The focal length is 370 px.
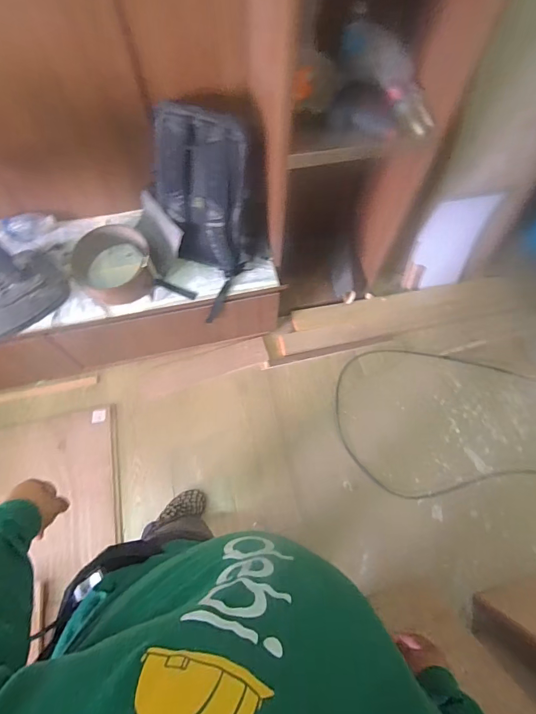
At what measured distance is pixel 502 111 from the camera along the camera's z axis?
1126 mm

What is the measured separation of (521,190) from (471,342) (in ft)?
2.064

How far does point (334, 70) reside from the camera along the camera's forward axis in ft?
2.986

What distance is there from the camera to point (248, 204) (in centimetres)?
123.8

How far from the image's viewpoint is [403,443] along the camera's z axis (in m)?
1.450

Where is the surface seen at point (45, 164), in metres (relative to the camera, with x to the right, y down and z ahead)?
(-0.673, -0.588, 1.111)

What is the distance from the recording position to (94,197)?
1.207m

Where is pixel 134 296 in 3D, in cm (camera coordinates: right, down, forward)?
(-41.3, -19.5, 116.7)

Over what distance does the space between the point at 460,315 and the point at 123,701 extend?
175.1 centimetres

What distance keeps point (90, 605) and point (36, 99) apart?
3.831 ft

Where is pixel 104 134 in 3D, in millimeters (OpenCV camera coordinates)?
(-471, -648, 1042)

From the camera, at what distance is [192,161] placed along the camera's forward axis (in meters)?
0.984

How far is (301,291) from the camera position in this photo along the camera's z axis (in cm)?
161.9

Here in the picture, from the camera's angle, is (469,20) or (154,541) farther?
(469,20)

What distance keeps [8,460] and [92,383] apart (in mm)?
355

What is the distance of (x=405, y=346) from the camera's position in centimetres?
162.4

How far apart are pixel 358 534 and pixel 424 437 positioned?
0.427 metres

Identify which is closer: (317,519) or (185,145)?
(185,145)

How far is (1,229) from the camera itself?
47.12 inches

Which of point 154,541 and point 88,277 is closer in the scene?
point 154,541

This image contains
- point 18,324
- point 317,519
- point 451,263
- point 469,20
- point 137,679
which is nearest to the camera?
point 137,679

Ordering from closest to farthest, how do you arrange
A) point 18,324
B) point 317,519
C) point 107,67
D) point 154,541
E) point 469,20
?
point 154,541
point 469,20
point 107,67
point 18,324
point 317,519

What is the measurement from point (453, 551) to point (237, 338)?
1096mm
